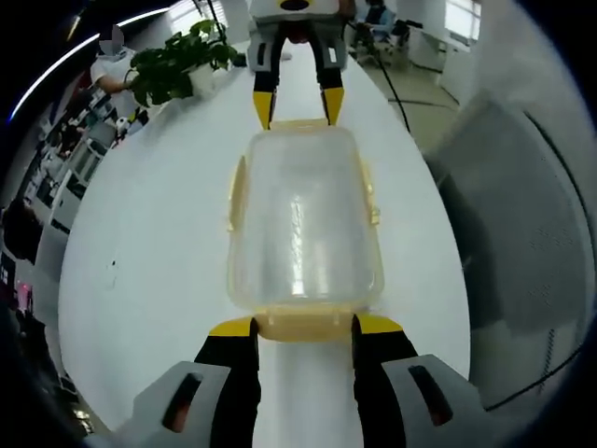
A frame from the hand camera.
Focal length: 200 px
In the depth comparison of the spot at pixel (423, 300) and the spot at pixel (179, 196), the closer one is the spot at pixel (423, 300).
The spot at pixel (164, 112) is at a depth of fifty-three centimetres.
When the spot at pixel (166, 245) and the spot at pixel (292, 69) are compared by distance to the camera, the closer is the spot at pixel (166, 245).
The distance from the camera to the spot at pixel (188, 134) is thirty-nine centimetres.
The actual distance between the spot at pixel (188, 134) and the spot at pixel (421, 95) is close to two hundred fifty-three centimetres.
The spot at pixel (421, 95) lies at roughly one hundred sixty-nine centimetres from the camera.
